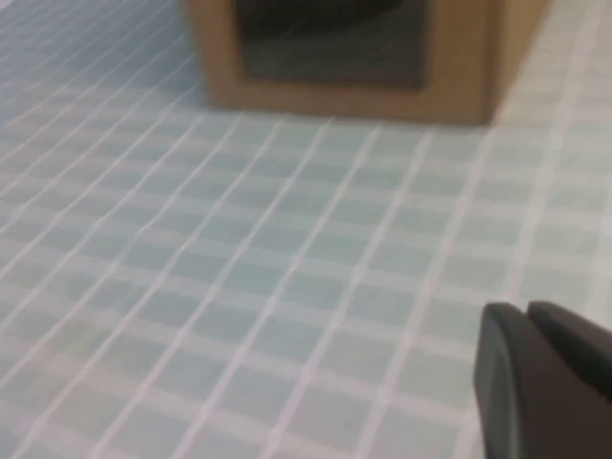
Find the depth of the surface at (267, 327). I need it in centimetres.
~36.8 centimetres
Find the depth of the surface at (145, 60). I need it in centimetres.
~70.3 centimetres
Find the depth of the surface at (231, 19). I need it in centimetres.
~49.9 centimetres
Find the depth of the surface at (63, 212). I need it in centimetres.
~49.2 centimetres
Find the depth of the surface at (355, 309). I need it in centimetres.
~36.8 centimetres
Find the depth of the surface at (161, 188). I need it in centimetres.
~49.6 centimetres
